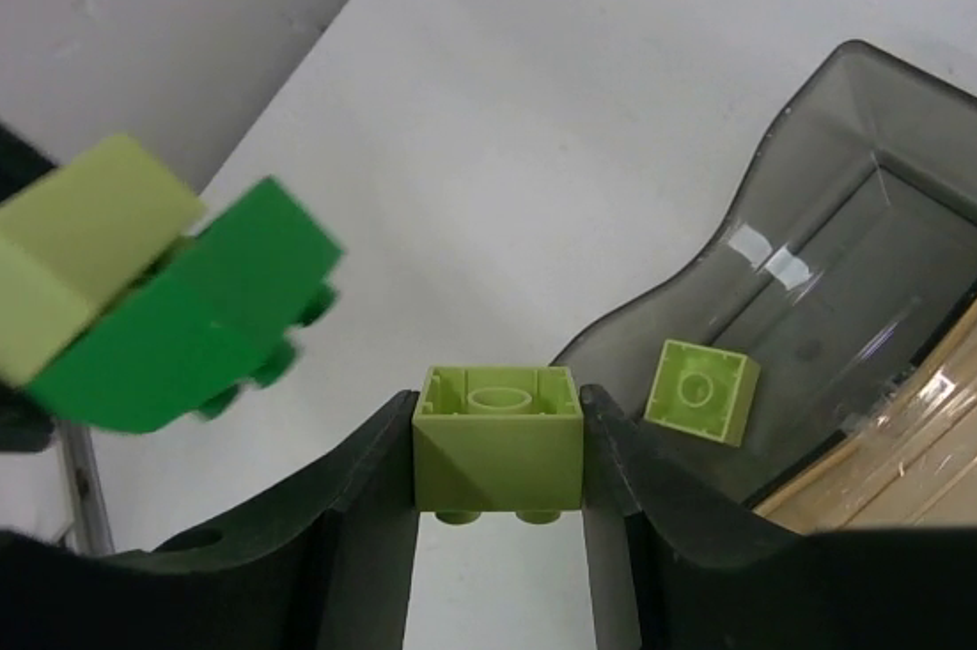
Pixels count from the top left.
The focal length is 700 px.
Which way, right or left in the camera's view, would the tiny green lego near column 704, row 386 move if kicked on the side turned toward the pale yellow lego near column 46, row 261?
right
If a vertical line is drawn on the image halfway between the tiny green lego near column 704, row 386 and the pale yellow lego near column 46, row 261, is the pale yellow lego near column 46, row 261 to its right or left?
left
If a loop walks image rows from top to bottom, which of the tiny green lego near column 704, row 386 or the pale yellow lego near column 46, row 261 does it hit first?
the pale yellow lego
